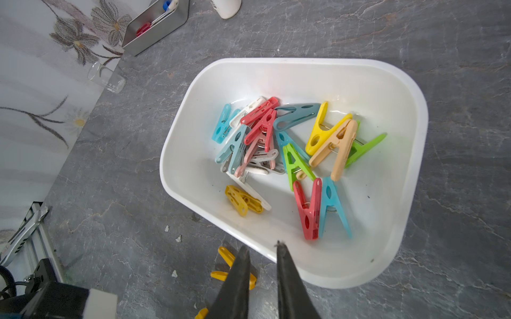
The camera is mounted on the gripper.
Would you say the part-filled storage box at x=381, y=88 is left or right of the gripper? Tell me briefly. Answer: The part-filled storage box at x=381, y=88? right.
Given the wrist camera frame, should the end effector be moved up or down to point directly at the part-filled storage box at x=381, y=88? Tell me briefly. Answer: Up from the camera's view.
4 cm forward along the gripper axis — would that still leave it short of the part-filled storage box at x=381, y=88? Return a boolean. Answer: True
